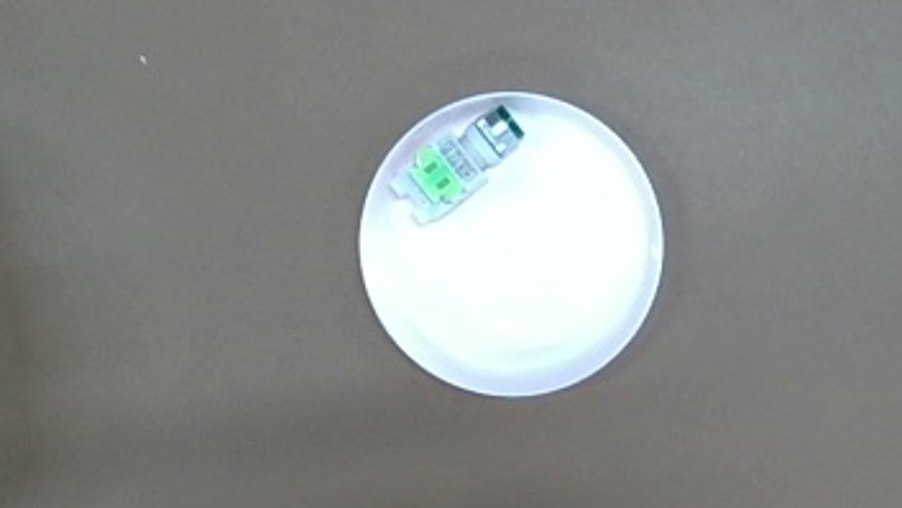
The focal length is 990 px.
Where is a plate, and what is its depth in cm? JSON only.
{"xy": [514, 294], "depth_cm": 61.2}
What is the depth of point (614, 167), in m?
0.60
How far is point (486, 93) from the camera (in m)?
0.60
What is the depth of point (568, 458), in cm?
62.8
